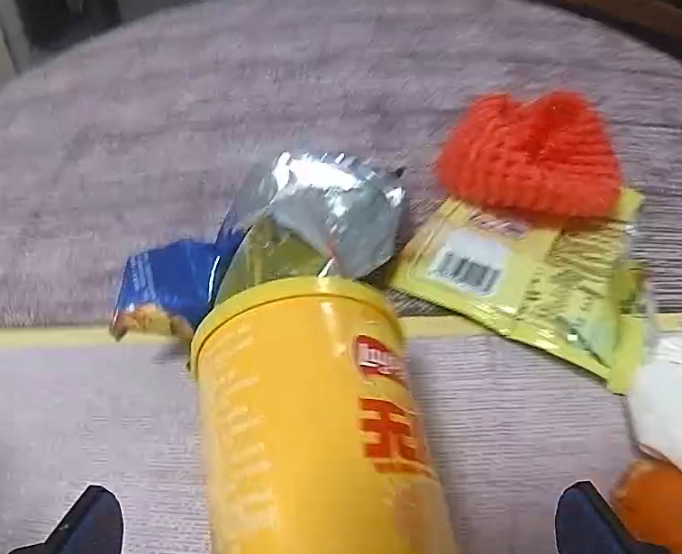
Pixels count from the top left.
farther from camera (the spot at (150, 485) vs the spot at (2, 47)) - The spot at (2, 47).
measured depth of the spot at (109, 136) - 35 centimeters.
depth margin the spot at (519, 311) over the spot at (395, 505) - 10 centimeters.
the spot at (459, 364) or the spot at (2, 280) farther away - The spot at (2, 280).
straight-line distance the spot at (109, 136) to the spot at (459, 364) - 28 centimeters.
